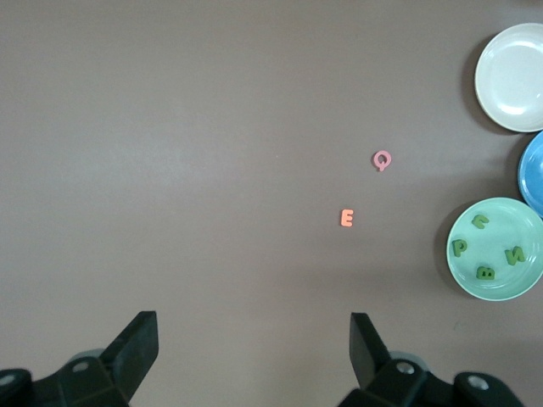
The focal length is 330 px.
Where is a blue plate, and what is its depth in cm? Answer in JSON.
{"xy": [530, 167], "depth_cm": 62.6}
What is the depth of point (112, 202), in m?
0.632
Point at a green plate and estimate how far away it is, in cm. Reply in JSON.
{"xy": [495, 243], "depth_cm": 64.2}
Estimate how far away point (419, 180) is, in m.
0.639
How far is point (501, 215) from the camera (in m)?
0.639
